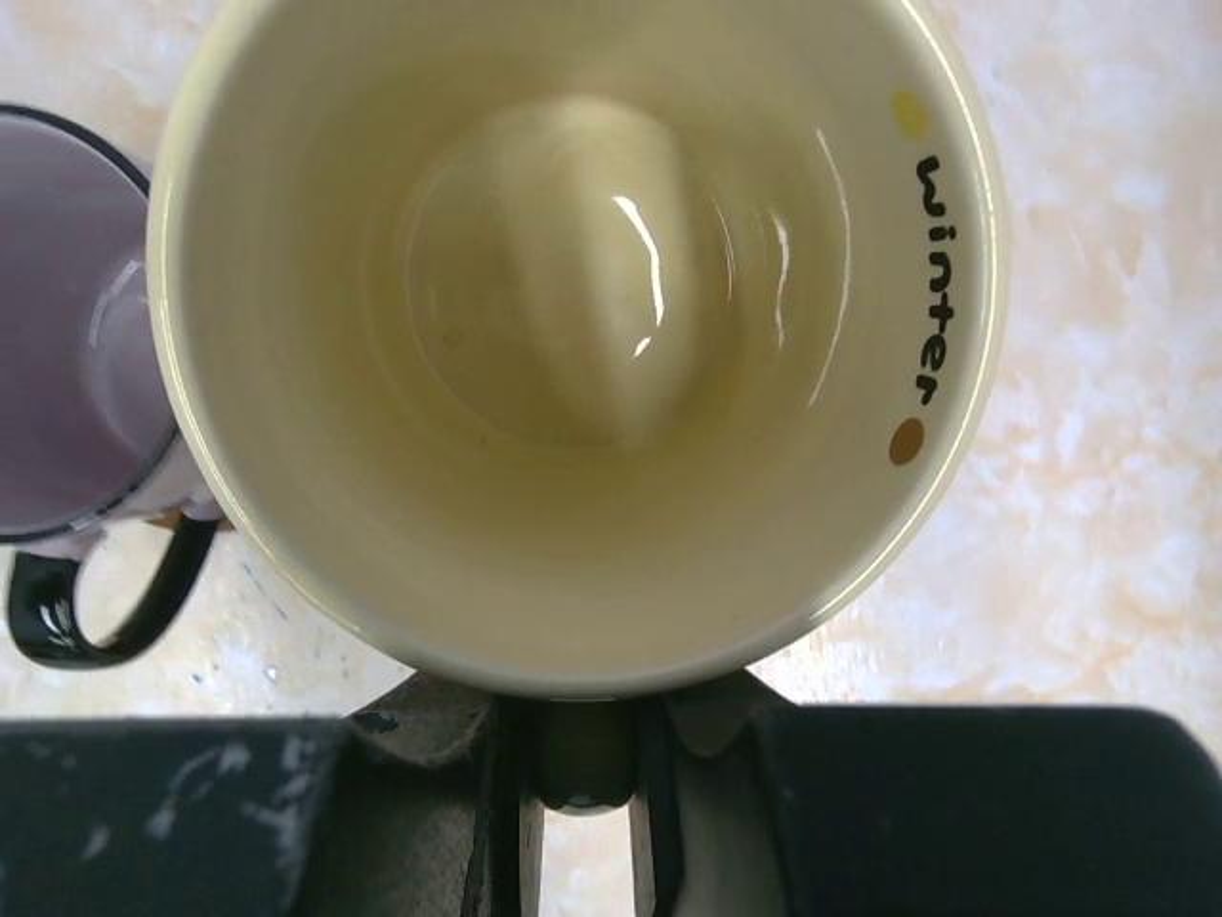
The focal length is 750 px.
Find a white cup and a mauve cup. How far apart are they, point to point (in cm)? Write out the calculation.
White cup: at (579, 319), depth ≈ 14.3 cm
Mauve cup: at (96, 453), depth ≈ 21.6 cm
Offset in the image plane ≈ 14.6 cm
Depth offset = 21.6 - 14.3 = 7.3 cm
Total distance = sqrt(offset in the image plane^2 + depth offset^2) = sqrt(14.6^2 + 7.3^2) = 16.3 cm
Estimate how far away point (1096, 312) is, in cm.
23.8
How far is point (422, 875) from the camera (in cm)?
3.0
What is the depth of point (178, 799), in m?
0.031
